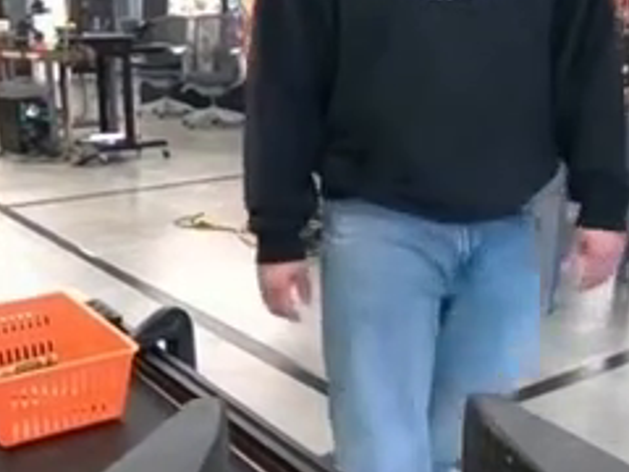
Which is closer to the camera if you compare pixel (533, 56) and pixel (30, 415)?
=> pixel (30, 415)
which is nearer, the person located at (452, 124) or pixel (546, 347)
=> person located at (452, 124)
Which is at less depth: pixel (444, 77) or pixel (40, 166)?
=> pixel (444, 77)
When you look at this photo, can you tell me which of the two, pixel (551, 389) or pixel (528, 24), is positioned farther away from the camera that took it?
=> pixel (551, 389)
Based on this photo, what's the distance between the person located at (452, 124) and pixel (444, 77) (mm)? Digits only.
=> 61
